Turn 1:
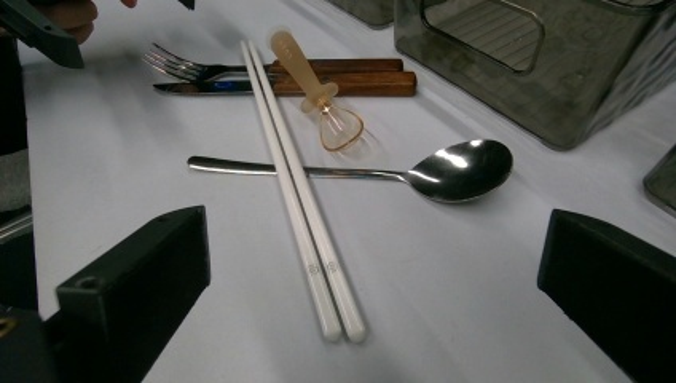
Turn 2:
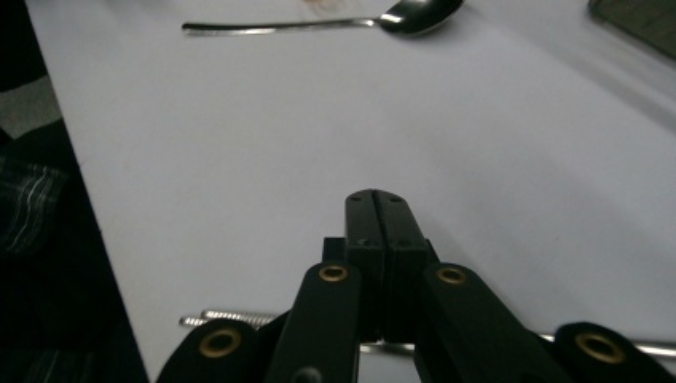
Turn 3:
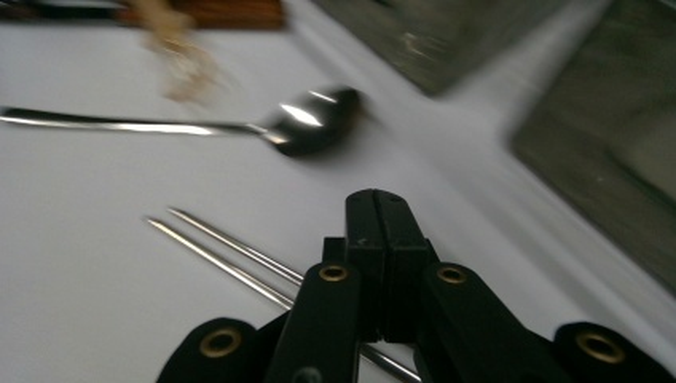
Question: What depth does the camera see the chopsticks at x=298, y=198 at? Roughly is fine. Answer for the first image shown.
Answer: 8 in

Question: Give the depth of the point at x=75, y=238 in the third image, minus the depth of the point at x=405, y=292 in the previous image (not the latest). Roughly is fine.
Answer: 3 in

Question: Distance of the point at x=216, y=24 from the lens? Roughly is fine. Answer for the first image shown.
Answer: 13 in

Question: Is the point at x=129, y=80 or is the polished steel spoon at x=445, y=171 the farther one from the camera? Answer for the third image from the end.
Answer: the point at x=129, y=80

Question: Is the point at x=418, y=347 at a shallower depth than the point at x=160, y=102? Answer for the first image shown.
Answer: yes

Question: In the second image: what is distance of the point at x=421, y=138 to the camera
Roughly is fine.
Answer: 6 in

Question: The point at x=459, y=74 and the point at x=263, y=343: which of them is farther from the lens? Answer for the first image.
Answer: the point at x=459, y=74

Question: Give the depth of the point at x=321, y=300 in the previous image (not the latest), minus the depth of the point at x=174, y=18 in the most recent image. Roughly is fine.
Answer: -5 in

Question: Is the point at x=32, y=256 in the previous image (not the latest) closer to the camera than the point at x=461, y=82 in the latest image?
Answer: no

